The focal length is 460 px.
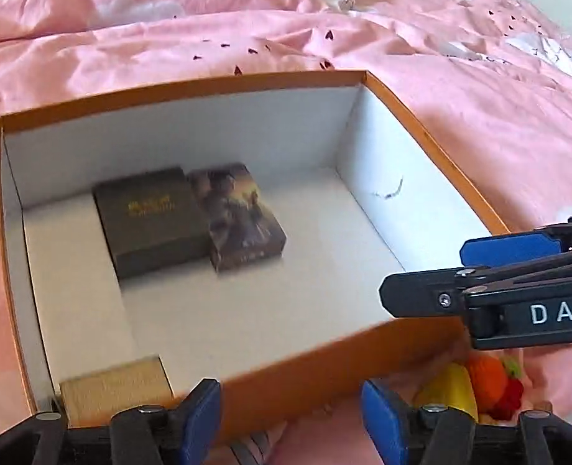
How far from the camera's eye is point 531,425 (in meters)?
0.082

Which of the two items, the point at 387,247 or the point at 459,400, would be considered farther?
the point at 387,247

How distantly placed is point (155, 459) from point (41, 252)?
0.269m

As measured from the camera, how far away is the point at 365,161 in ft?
1.361

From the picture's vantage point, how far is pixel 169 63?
46.5 cm

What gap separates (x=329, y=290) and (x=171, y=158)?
0.164 meters

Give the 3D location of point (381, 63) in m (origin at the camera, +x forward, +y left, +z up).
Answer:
(0.484, -0.104, 0.189)

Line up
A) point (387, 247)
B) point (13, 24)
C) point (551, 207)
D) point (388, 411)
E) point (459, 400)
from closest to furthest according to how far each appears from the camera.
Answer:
point (388, 411), point (459, 400), point (551, 207), point (387, 247), point (13, 24)

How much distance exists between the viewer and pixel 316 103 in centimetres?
38.5

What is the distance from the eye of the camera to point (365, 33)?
0.582 meters

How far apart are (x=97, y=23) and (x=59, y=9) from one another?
60 millimetres

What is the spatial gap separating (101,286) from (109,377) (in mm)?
84

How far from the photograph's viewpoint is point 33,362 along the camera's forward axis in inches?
7.67

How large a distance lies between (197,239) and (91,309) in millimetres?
93

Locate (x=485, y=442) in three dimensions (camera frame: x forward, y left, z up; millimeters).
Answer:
(85, -43, -44)

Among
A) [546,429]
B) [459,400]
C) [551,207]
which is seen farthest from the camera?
[551,207]

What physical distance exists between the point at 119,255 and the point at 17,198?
0.302 ft

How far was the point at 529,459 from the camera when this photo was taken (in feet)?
0.228

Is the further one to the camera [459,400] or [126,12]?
[126,12]

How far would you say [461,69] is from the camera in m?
0.469

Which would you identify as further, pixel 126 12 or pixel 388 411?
pixel 126 12

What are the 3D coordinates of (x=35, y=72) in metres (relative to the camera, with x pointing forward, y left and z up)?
(0.415, 0.260, 0.173)

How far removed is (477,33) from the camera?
0.817 metres
